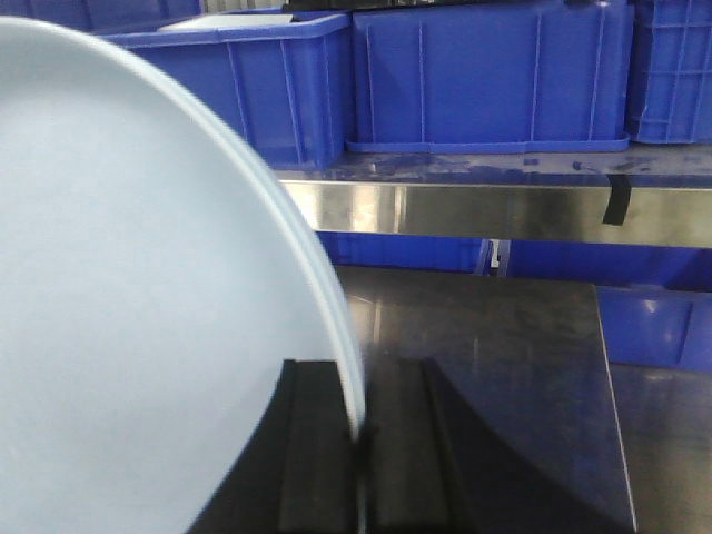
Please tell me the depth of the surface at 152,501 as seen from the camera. 14.6 centimeters.
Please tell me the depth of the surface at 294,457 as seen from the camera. 8.5 centimeters.
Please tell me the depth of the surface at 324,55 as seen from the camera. 66.3 centimeters.
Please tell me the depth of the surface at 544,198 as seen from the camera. 53.8 centimeters.
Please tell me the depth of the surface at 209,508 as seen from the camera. 7.2 centimeters.
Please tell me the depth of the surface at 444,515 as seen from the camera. 7.6 centimeters.
